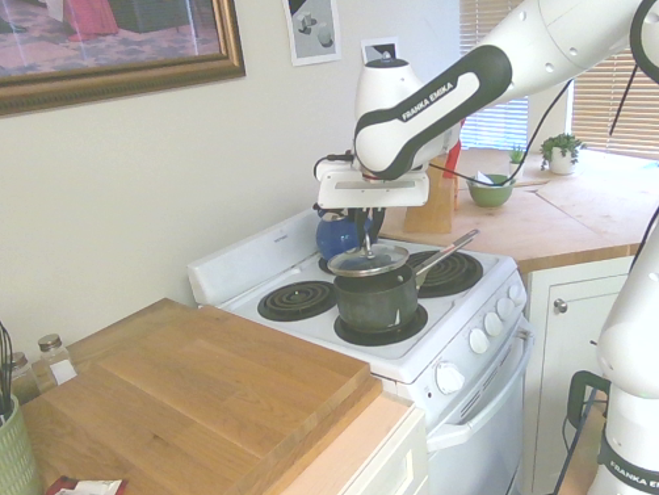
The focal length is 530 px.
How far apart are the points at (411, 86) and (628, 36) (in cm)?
31.0
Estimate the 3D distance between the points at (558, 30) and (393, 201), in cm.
42.9
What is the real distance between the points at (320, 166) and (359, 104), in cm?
12.5
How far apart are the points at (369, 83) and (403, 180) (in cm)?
18.8
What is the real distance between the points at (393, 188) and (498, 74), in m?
0.348
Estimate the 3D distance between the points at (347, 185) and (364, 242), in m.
0.130
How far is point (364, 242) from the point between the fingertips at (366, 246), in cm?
2.3
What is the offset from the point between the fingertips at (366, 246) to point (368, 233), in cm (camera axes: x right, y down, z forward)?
0.3, -2.4, -3.2
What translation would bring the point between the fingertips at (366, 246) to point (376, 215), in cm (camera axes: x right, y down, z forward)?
1.8, -5.4, -5.2
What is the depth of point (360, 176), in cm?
89.4
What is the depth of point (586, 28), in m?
0.555
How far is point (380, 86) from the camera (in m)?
0.786
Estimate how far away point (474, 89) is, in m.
0.623
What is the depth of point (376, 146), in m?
0.715
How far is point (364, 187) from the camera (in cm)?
91.1
